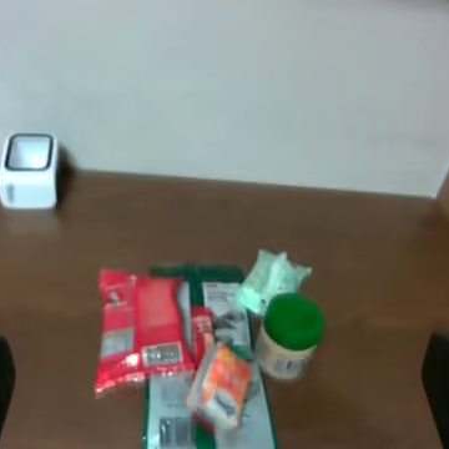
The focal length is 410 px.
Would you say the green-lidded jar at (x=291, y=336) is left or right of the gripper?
In this image, the green-lidded jar at (x=291, y=336) sits on the gripper's right.
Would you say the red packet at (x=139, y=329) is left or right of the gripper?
In this image, the red packet at (x=139, y=329) sits on the gripper's left.
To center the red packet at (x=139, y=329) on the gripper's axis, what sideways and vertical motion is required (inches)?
The in-plane displacement from the gripper axis to the red packet at (x=139, y=329) amounts to 3.5 in left and 9.6 in down.
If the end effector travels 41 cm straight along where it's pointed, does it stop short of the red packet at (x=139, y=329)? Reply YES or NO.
NO
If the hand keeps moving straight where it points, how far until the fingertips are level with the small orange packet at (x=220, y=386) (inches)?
Looking down the gripper's axis, the fingertips are behind the small orange packet at (x=220, y=386) by 9.4 in.
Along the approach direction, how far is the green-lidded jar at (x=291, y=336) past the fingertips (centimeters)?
The gripper's remaining advance to be level with the green-lidded jar at (x=291, y=336) is 28.3 cm.
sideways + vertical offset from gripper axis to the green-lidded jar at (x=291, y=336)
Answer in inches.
To center the green-lidded jar at (x=291, y=336) on the tool axis, the gripper moves 3.3 in right and 9.0 in down.
